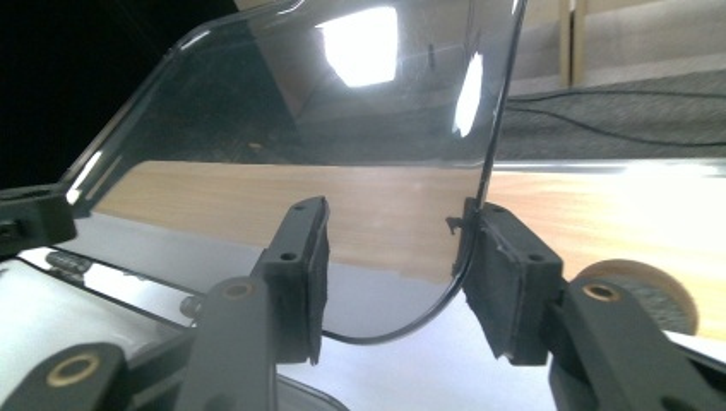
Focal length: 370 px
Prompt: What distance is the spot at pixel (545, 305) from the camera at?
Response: roughly 7.0cm

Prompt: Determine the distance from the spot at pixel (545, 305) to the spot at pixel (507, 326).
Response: roughly 0.8cm

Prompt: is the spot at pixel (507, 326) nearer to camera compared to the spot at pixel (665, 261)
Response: yes

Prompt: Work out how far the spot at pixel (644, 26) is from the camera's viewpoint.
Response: roughly 128.0cm

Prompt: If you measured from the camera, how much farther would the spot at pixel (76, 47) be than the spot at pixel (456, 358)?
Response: roughly 90.3cm

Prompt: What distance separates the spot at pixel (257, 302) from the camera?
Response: roughly 6.4cm

